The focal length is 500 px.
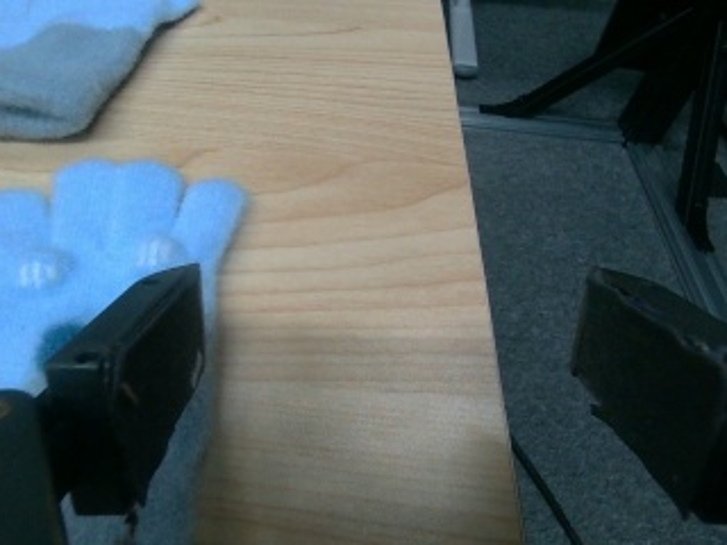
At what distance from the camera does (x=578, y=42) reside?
1.488 m

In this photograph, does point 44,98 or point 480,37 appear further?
point 480,37

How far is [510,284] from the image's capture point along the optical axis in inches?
35.80

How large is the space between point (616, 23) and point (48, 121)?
1308 mm

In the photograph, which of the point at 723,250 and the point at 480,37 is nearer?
the point at 723,250

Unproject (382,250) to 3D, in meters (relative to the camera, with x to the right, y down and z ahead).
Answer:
(0.006, -0.006, 0.149)

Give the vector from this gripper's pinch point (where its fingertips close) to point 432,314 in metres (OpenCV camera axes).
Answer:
(0.016, 0.005, 0.025)

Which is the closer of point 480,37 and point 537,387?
point 537,387

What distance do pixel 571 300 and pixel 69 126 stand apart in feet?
2.891

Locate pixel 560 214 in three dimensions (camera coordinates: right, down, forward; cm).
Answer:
(40.2, -11.9, 103.2)

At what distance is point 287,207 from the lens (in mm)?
157

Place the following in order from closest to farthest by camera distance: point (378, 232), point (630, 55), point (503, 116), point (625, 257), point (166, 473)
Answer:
point (166, 473) < point (378, 232) < point (625, 257) < point (630, 55) < point (503, 116)

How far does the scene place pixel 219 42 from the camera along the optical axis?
0.215 m

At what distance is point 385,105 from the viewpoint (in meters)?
0.196

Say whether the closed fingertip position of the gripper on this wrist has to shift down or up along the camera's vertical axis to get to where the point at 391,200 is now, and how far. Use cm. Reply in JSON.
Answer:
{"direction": "up", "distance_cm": 3.0}

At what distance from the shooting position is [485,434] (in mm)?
118

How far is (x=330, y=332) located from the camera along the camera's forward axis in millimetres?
130

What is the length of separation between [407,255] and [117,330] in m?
0.094

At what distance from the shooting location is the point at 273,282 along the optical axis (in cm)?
13.8

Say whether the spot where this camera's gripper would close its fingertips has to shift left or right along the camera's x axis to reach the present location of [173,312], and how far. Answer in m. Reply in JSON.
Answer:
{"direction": "left", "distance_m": 0.035}

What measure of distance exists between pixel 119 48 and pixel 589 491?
2.492 ft

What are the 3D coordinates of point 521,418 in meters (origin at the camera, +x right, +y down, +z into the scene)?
(0.236, 0.220, 0.752)

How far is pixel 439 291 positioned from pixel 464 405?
0.034m

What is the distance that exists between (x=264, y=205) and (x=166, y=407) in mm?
89

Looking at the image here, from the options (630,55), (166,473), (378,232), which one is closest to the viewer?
(166,473)

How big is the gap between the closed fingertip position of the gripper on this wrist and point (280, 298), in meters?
0.035

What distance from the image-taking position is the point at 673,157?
117.8cm
